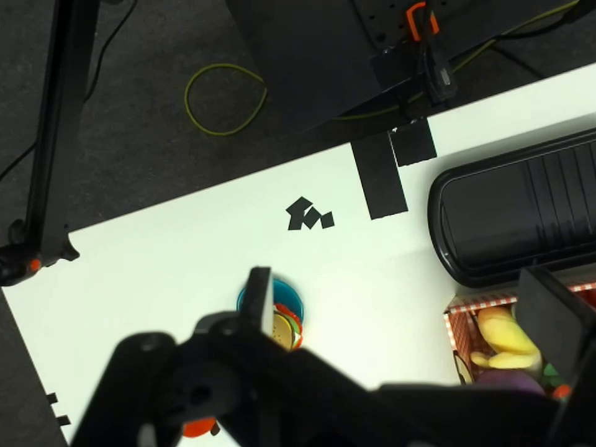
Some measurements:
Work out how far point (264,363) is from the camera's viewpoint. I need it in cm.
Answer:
Approximately 9.6 cm.
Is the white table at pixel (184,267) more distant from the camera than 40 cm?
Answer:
Yes.
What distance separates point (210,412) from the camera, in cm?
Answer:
I'd estimate 11.7 cm.
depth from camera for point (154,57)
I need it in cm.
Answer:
That's 160.9 cm.
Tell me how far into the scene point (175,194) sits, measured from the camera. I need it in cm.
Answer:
The camera is 168.8 cm from point (175,194).
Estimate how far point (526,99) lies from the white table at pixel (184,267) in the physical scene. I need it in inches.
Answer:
approx 20.6 in
